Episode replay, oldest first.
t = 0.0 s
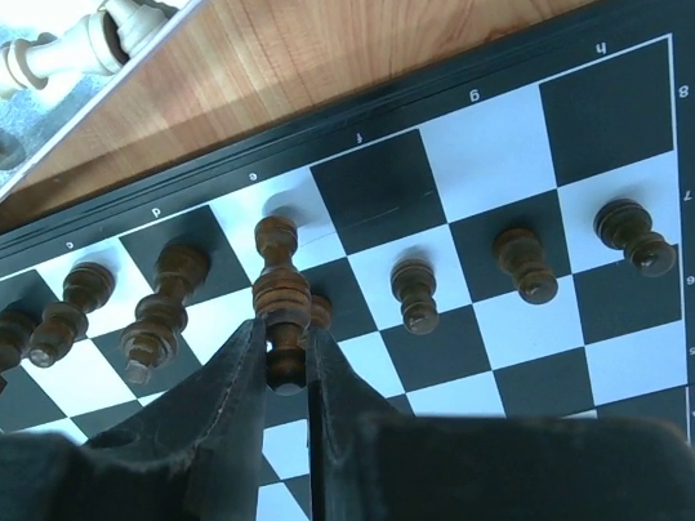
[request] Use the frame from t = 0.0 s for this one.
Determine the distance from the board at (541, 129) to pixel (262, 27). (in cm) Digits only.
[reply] 9.1
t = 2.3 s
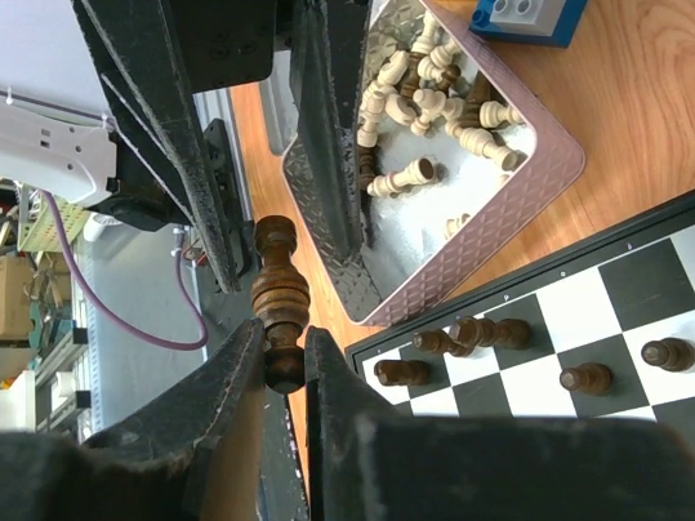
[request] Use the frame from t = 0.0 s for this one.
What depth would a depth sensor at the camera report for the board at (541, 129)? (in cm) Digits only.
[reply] 17.1
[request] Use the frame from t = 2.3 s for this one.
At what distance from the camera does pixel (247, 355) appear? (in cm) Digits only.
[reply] 11.5
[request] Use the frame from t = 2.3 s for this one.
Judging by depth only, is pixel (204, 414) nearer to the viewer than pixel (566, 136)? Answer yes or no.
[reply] Yes.
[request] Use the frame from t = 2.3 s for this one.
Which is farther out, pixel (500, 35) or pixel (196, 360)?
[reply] pixel (196, 360)
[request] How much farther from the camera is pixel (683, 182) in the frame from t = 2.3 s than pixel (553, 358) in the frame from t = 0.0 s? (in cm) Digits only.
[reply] 6.5
